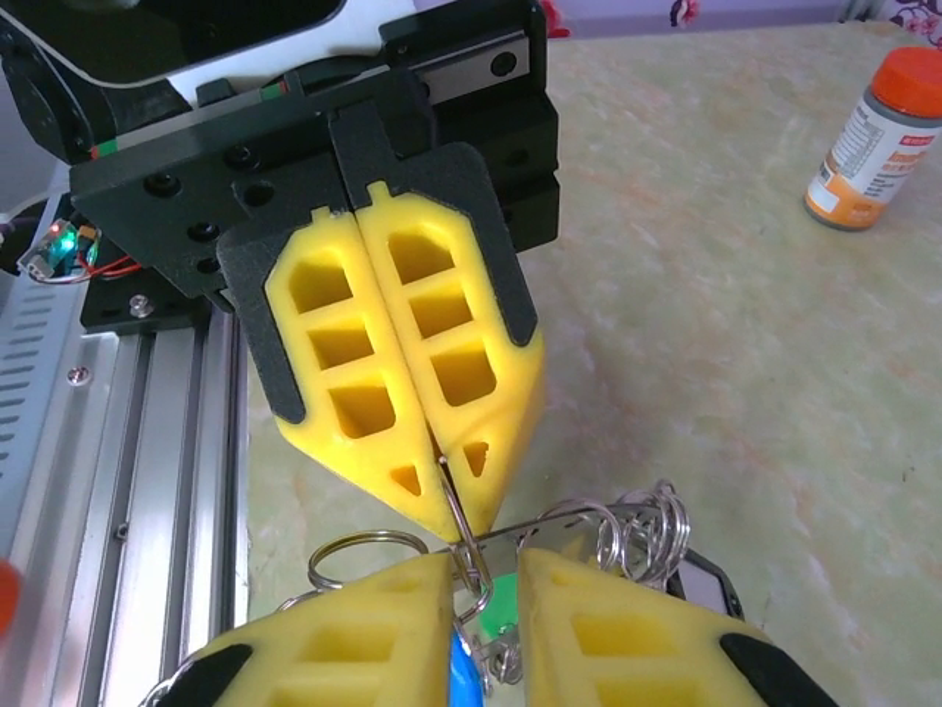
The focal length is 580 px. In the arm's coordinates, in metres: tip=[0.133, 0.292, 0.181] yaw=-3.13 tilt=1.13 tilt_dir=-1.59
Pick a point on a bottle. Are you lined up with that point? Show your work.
Bottle: at (894, 125)
Spot straight below the gripper: below the image
Error right in the image ≈ 0.266 m
Error up in the image ≈ 0.299 m
Image right, in the arm's axes = (cos(yaw), sin(yaw)) = (cos(-3.13), sin(-3.13)) = (-1.000, -0.012)
Image up, in the arm's axes = (-sin(yaw), cos(yaw)) = (0.012, -1.000)
Move = error right · image right + error up · image up = 0.266 · (-1.000, -0.012) + 0.299 · (0.012, -1.000) = (-0.262, -0.302) m
Goal = tip + move = (0.133, 0.292) + (-0.262, -0.302) = (-0.129, -0.010) m
Length of the move = √((-0.262)² + (-0.302)²) = 0.400 m
Lined up (within 0.02 m)? 0.400 ≥ 0.02, so no
